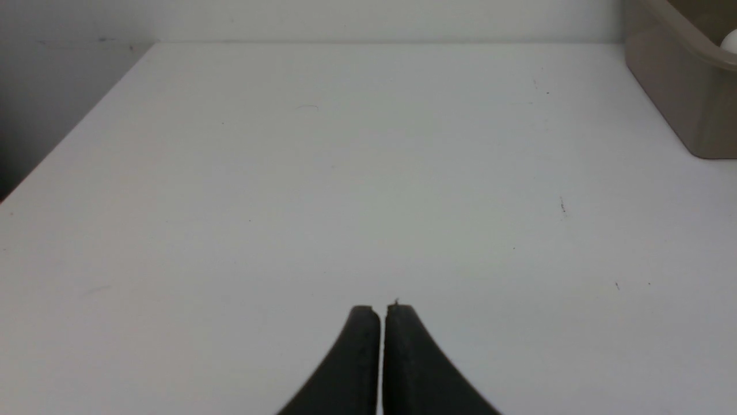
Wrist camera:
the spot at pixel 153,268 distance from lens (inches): 13
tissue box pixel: not visible
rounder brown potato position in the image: not in frame
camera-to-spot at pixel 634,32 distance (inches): 18
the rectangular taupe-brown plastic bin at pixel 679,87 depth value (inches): 15
